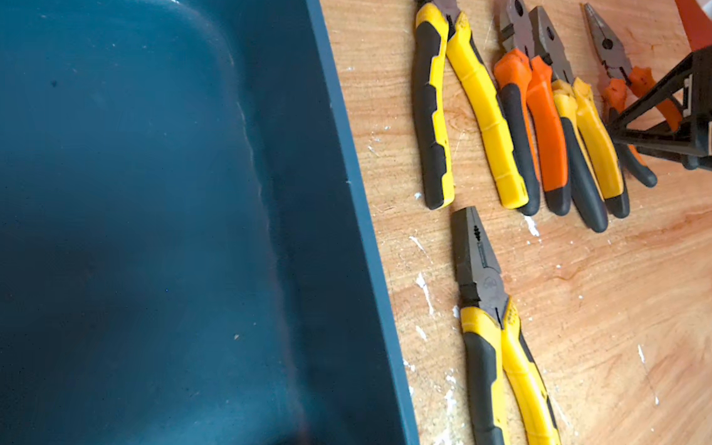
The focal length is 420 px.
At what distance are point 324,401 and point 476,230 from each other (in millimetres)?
125

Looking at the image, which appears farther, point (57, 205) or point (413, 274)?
point (413, 274)

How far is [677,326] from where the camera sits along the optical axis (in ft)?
1.144

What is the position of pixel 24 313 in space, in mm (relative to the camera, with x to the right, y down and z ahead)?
(-110, 29, 143)

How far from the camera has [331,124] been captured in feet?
0.502

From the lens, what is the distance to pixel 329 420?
0.170 metres

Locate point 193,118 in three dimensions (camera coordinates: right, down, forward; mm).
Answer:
(-70, -42, 186)

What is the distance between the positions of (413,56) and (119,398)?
22.8 cm

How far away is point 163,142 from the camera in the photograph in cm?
17.8

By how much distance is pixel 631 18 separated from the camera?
44.3 centimetres

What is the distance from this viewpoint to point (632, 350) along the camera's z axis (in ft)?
1.010

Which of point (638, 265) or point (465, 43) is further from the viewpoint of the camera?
point (638, 265)

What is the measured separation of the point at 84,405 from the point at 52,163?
0.267 ft

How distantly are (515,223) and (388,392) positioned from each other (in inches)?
6.91

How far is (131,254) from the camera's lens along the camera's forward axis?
0.534ft

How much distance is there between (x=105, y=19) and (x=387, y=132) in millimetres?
139

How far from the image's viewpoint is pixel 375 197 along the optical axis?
0.742ft

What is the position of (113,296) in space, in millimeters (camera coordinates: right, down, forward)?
(-88, 26, 156)

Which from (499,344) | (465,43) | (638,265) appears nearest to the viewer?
(499,344)

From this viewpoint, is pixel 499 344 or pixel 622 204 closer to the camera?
pixel 499 344

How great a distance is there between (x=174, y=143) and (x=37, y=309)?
0.075 m

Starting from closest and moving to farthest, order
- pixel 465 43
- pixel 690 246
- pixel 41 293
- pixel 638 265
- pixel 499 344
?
pixel 41 293 → pixel 499 344 → pixel 465 43 → pixel 638 265 → pixel 690 246

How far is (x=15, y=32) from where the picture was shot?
0.531 ft
